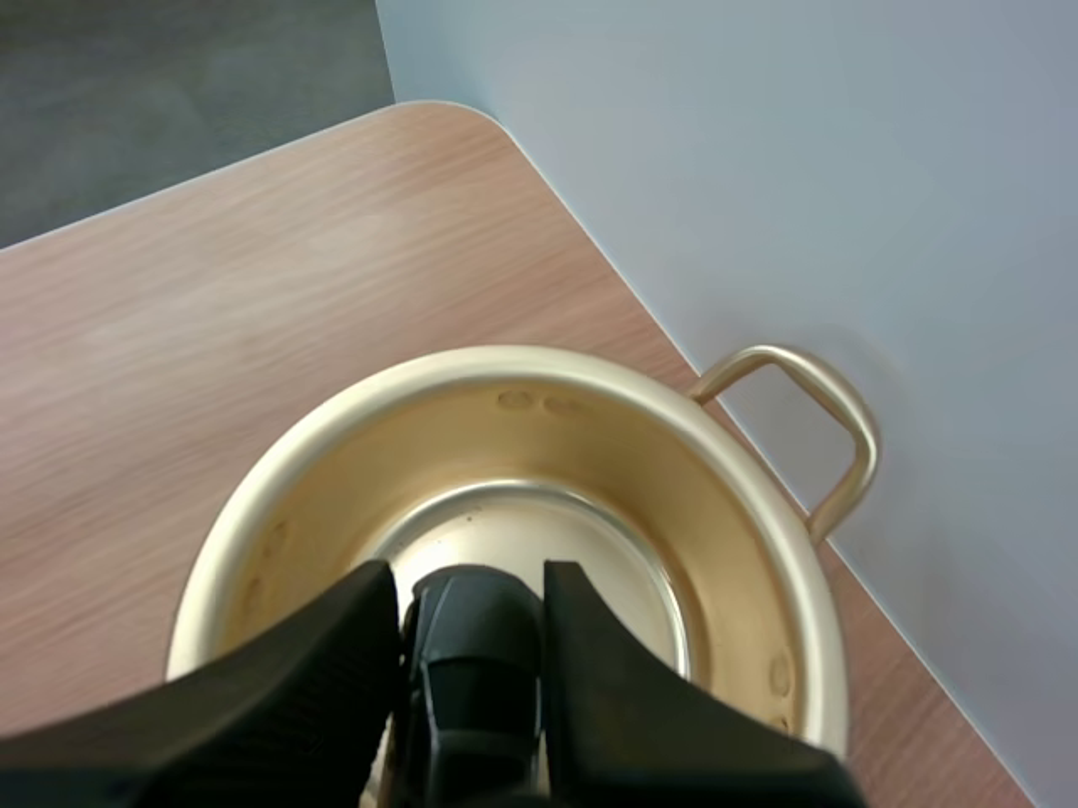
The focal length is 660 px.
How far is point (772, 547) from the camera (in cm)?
17.1
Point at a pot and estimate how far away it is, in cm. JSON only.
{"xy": [511, 458], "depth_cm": 23.0}
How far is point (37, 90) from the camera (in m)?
1.280
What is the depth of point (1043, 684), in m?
0.189
